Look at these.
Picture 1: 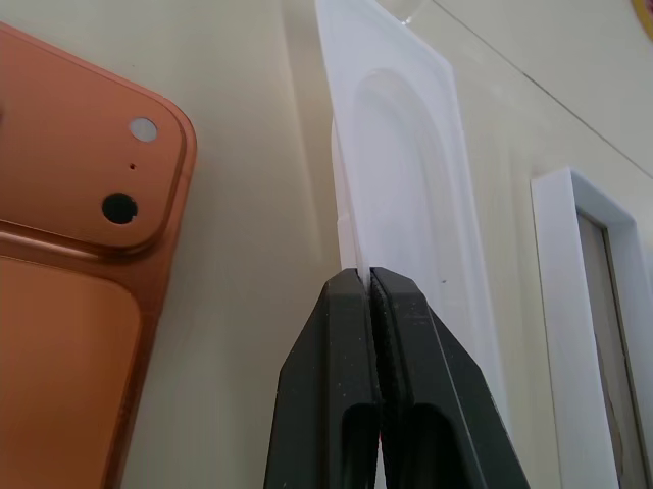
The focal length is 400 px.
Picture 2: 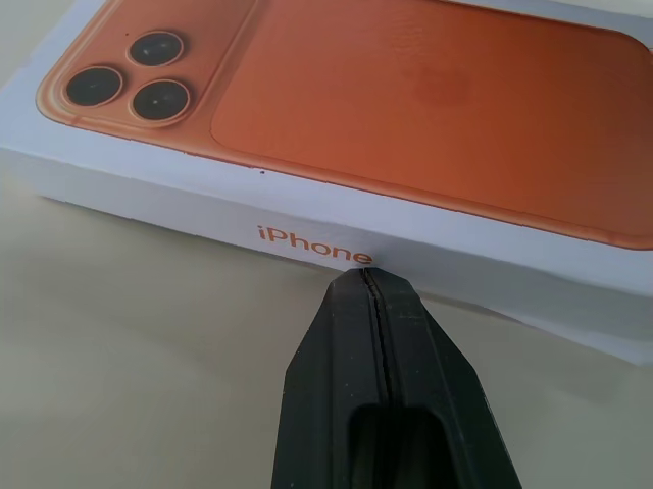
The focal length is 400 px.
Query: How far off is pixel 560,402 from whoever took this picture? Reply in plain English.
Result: Pixel 560,402 sits 0.098 m from the camera.
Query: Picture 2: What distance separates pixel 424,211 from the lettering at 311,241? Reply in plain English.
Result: The distance from pixel 424,211 to the lettering at 311,241 is 0.025 m.
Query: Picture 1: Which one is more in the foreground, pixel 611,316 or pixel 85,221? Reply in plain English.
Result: Between pixel 611,316 and pixel 85,221, the one more in the foreground is pixel 85,221.
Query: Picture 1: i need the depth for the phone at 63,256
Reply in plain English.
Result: The phone at 63,256 has a depth from the camera of 0.080 m.
